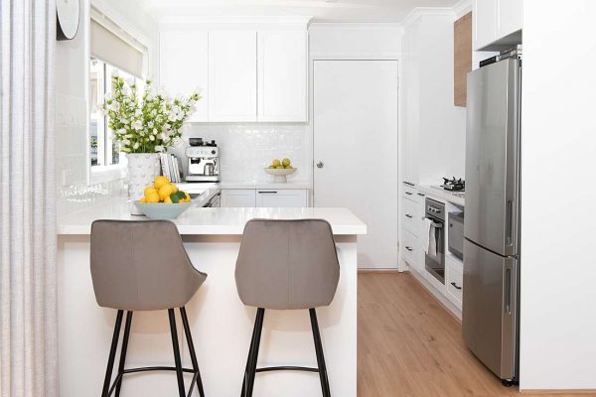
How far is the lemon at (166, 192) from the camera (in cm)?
290.0
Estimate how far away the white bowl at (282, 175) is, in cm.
607.4
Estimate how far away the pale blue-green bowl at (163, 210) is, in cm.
287.3
